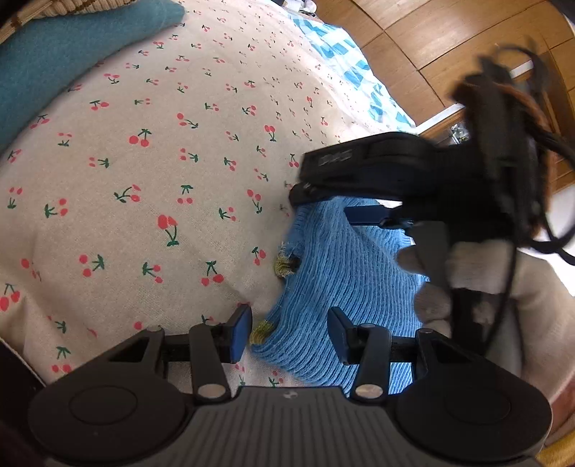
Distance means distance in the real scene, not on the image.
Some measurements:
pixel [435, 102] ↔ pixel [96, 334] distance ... 2.491 metres
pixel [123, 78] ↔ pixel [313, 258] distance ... 0.203 metres
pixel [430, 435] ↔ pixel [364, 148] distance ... 0.126 metres
